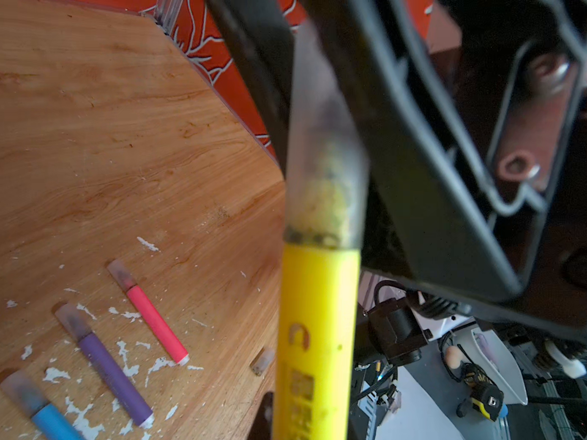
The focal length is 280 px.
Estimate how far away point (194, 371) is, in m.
0.326
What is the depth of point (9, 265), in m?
0.270
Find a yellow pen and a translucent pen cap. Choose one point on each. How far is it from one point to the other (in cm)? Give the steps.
Yellow pen: at (315, 419), depth ≈ 5.4 cm
Translucent pen cap: at (123, 277), depth ≈ 31.9 cm
Difference in the image plane ≈ 19.6 cm
Depth difference = 31.9 - 5.4 = 26.5 cm
Straight-line distance = √(difference in the image plane² + depth difference²) = √(19.6² + 26.5²) = 33.0 cm
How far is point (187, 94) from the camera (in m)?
0.578
